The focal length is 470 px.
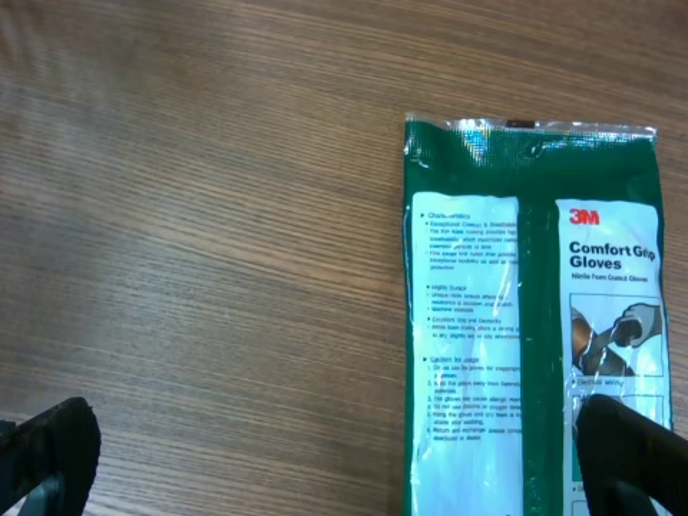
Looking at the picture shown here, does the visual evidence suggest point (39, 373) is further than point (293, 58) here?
No

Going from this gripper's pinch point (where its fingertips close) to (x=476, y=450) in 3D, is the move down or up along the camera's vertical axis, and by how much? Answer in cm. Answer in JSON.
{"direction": "down", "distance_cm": 5.5}

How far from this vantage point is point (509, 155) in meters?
0.242

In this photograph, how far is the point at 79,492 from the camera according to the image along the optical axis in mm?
81

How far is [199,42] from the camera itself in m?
0.245

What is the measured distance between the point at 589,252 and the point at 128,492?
0.824 feet

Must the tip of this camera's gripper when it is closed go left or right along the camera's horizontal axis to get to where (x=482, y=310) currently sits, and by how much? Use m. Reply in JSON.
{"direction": "right", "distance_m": 0.068}

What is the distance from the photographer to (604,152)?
245mm

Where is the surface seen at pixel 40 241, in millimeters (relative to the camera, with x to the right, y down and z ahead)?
(-150, -8, 228)

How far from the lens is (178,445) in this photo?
0.220 m

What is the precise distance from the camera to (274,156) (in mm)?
240

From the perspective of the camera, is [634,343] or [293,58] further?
[293,58]

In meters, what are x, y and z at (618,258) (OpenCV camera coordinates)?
(0.137, 0.000, 0.232)

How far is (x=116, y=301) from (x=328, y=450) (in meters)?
0.126

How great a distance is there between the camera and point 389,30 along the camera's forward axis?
0.827ft

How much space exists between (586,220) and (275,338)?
0.167 meters

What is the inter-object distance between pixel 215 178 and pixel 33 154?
9.3cm

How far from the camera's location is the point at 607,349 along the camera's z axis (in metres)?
0.223

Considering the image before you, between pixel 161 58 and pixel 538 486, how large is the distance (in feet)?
0.924

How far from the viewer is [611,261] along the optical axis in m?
0.231

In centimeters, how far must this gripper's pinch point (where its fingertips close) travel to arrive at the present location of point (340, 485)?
14.7

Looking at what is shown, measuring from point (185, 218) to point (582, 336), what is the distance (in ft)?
0.666

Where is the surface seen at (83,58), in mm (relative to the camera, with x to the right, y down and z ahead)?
(-136, -105, 241)

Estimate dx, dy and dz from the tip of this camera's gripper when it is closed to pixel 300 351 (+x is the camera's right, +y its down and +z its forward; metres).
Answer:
(-0.020, 0.012, 0.133)
